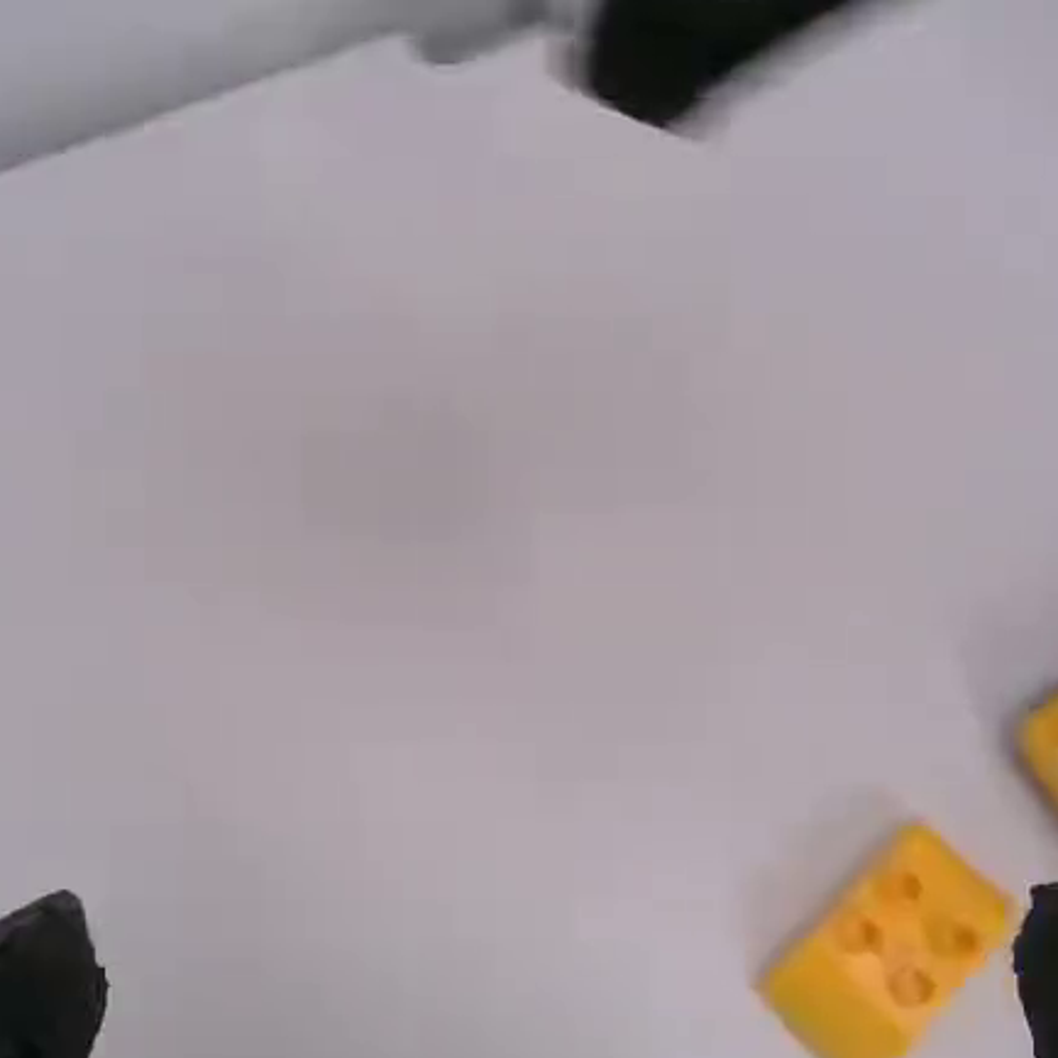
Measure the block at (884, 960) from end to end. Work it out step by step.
True size ≈ 5.9 cm
Edges: (805, 1043), (970, 870)
Apparent size = √((970 − 805)² + (1043 − 870)²) = 239 px
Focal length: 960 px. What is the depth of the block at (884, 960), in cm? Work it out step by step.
Distance = focal length × true size ÷ apparent size = 960 × 5.9 ÷ 239 = 23.7 cm
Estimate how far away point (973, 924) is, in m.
0.226
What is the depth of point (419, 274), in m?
0.347
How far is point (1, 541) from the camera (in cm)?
29.8
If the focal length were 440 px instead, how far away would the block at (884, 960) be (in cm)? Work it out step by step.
Distance = focal length × true size ÷ apparent size = 440 × 5.9 ÷ 239 = 10.9 cm
